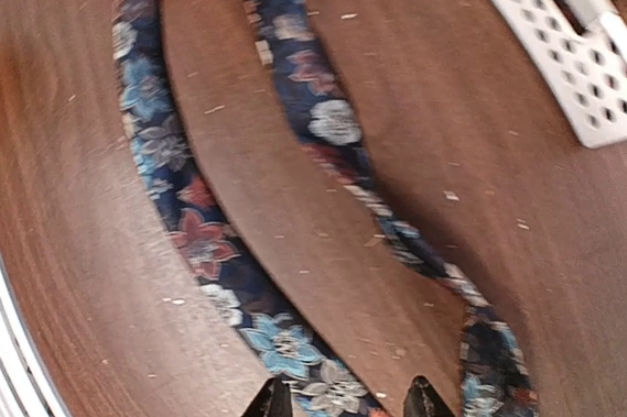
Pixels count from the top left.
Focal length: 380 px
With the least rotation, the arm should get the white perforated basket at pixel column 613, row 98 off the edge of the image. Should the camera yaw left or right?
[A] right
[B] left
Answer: [B]
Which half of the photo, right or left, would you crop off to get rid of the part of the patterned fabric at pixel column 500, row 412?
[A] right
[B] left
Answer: [A]
